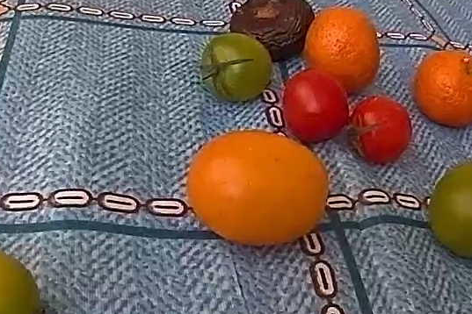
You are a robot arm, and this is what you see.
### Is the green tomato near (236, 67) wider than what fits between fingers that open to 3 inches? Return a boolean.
false

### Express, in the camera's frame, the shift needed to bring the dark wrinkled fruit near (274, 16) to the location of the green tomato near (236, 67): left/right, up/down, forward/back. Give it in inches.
0.9 inches to the left / 1.4 inches down / 1.2 inches back

